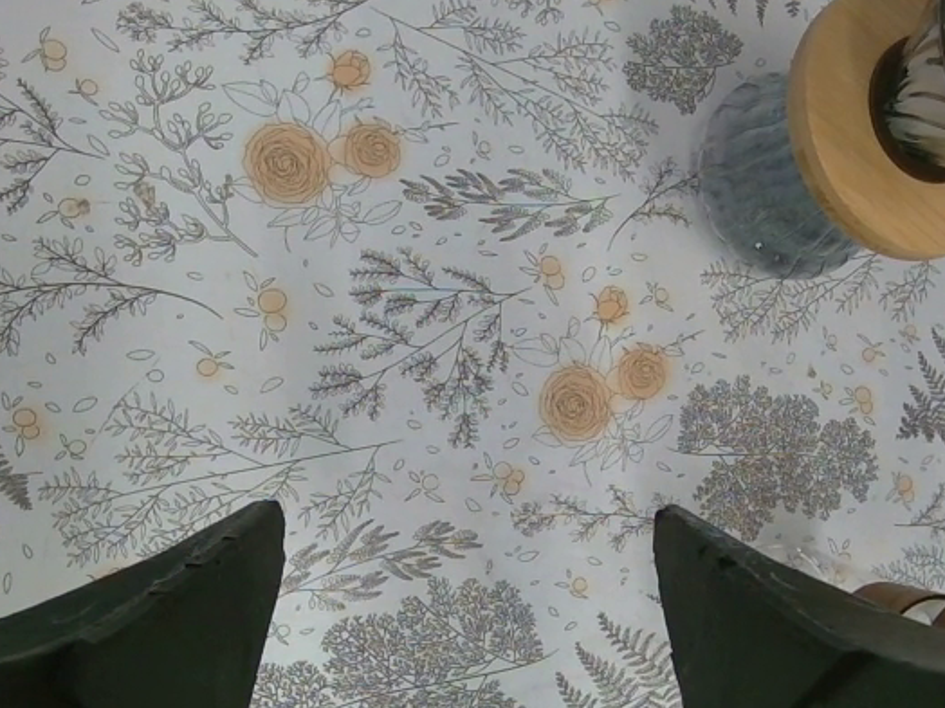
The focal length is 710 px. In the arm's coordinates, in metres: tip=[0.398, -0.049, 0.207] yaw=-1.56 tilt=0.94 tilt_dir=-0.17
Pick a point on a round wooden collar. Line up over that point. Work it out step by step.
Round wooden collar: at (906, 217)
Where the gripper would land: (368, 491)
Gap right in the image ~ 0.203 m
Gap up in the image ~ 0.115 m
Image right, in the arm's axes = (cos(yaw), sin(yaw)) = (cos(-1.56), sin(-1.56)) = (0.011, -1.000)
Image up, in the arm's axes = (-sin(yaw), cos(yaw)) = (1.000, 0.011)
Move = gap right * image right + gap up * image up = 0.203 * (0.011, -1.000) + 0.115 * (1.000, 0.011) = (0.117, -0.202) m
New position = tip + move = (0.398, -0.049) + (0.117, -0.202) = (0.515, -0.251) m
Length of the move = sqrt(0.117**2 + (-0.202)**2) = 0.233 m
Lined up before the move (within 0.02 m)? 0.233 >= 0.02, so no
